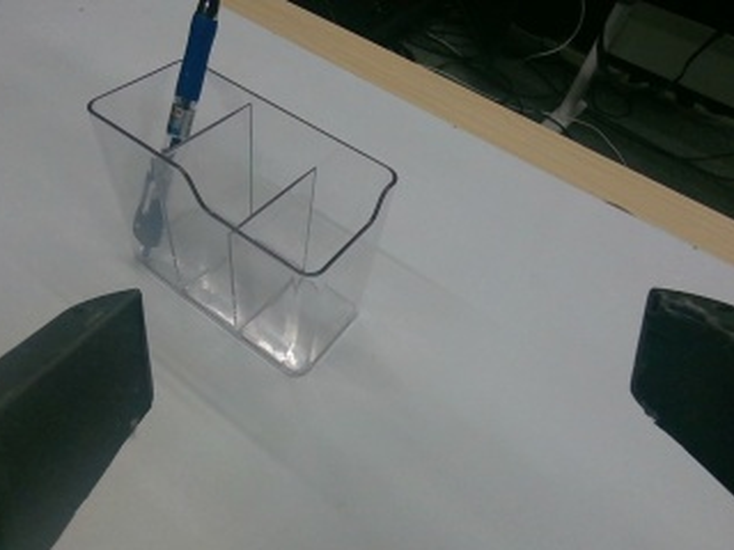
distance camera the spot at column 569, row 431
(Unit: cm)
I'd estimate 26.5 cm.
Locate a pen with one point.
column 193, row 63
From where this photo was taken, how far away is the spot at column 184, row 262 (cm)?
Approximately 24.5 cm.
